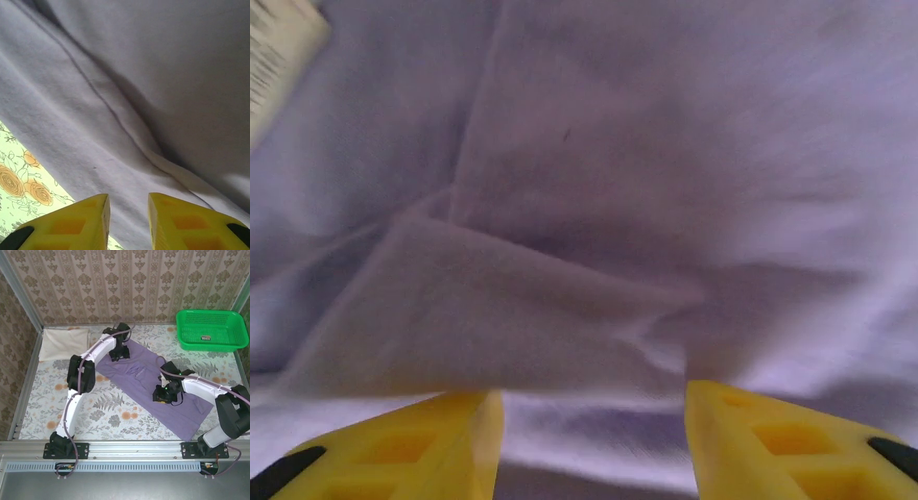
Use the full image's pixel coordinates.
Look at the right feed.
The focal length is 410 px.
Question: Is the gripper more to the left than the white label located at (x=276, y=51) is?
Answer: no

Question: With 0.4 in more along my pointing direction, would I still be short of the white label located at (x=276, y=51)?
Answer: yes

